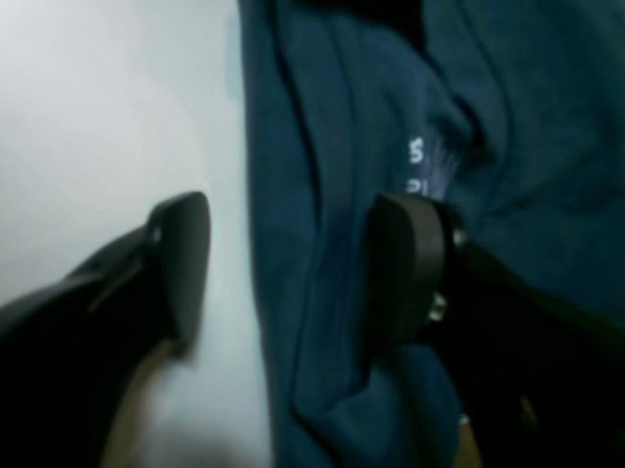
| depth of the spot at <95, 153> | 4.2 inches |
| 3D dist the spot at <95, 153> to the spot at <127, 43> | 1.5 inches |
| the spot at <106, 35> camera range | 4.4 inches |
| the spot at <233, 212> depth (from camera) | 4.9 inches |
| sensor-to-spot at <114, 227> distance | 4.3 inches |
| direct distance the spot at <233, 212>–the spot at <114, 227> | 1.5 inches |
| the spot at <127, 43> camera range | 4.5 inches |
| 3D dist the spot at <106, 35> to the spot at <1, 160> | 2.0 inches |
